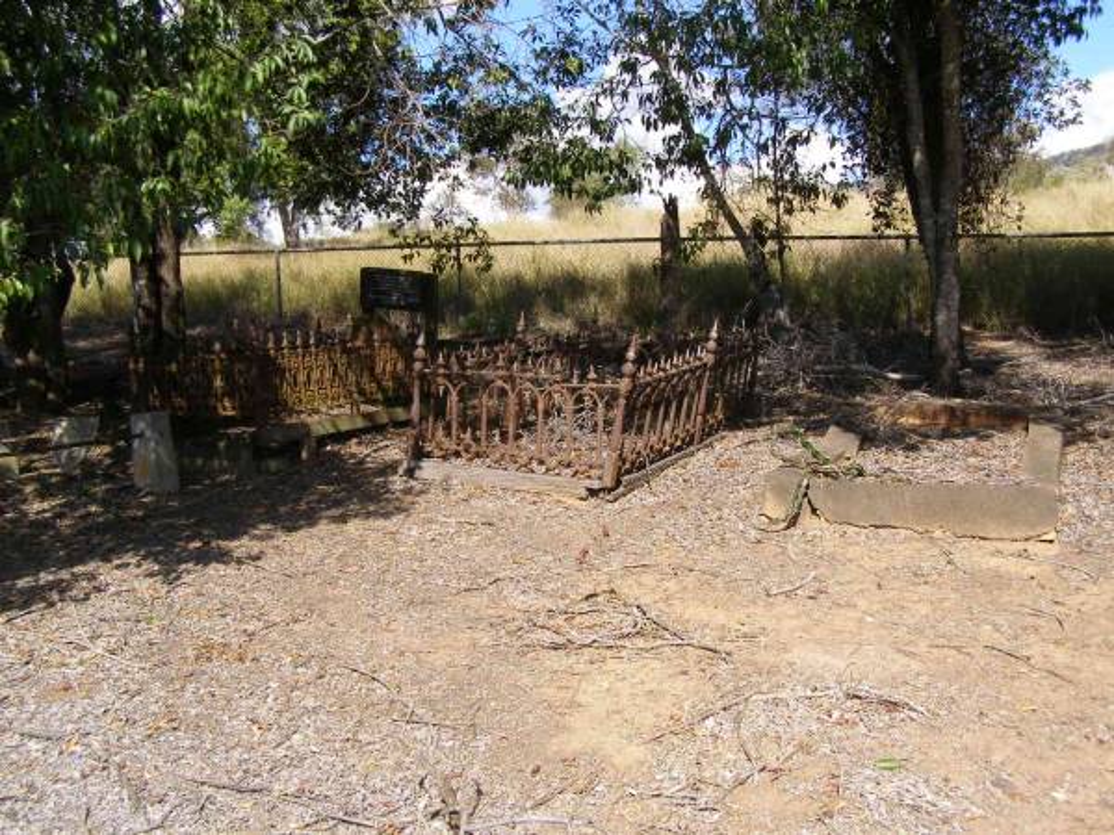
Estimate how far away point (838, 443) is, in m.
7.680
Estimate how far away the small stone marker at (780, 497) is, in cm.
664.1
